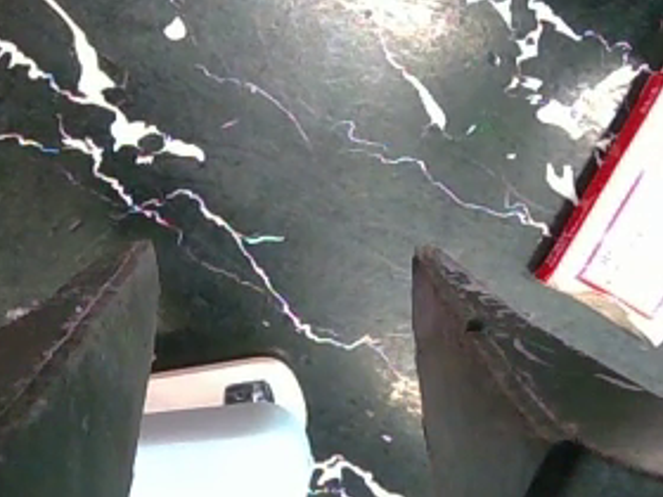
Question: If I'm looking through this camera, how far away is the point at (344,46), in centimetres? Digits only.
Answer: 25.2

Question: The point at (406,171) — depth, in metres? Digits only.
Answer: 0.262

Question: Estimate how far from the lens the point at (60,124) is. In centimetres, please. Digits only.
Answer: 24.7

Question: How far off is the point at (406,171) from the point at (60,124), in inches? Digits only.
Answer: 3.8

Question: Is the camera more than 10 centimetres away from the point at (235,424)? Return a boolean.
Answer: True

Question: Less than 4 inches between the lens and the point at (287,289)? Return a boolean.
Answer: False

